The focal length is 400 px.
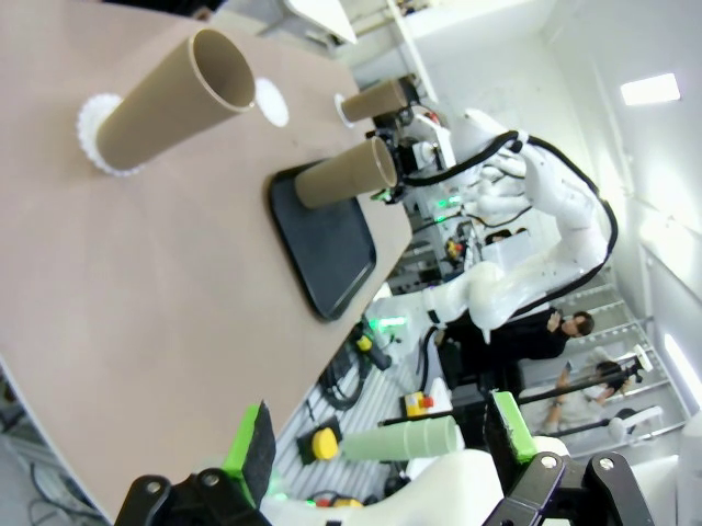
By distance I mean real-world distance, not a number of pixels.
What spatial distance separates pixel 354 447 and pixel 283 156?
642mm

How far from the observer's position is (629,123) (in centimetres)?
300.9

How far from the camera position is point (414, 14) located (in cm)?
337.1

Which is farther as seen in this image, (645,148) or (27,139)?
(645,148)

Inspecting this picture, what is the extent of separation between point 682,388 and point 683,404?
0.158m

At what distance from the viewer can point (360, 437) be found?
33.52 inches

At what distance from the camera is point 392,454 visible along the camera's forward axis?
0.803 meters

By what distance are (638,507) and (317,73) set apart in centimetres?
102.5

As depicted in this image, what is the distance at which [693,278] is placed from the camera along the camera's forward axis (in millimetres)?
2580

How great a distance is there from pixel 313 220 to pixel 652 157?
3.608m

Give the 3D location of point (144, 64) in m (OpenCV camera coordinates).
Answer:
(-0.262, -0.255, 0.407)

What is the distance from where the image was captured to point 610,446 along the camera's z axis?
2.511 meters

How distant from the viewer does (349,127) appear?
3.358 feet

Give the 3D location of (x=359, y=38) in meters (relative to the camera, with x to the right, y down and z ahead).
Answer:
(0.056, -2.375, 3.686)

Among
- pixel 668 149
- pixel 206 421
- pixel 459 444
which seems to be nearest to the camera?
pixel 206 421

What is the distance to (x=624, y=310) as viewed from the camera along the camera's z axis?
4.120m

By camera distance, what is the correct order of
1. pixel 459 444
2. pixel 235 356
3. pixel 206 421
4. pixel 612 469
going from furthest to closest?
pixel 459 444
pixel 235 356
pixel 206 421
pixel 612 469

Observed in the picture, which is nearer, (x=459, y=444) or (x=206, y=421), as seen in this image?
(x=206, y=421)

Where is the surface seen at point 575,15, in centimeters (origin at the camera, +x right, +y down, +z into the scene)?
(224.8, -255.9, 303.0)

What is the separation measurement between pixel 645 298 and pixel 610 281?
0.961 meters

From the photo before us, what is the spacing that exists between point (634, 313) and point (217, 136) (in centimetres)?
515.7

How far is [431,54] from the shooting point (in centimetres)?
399.8
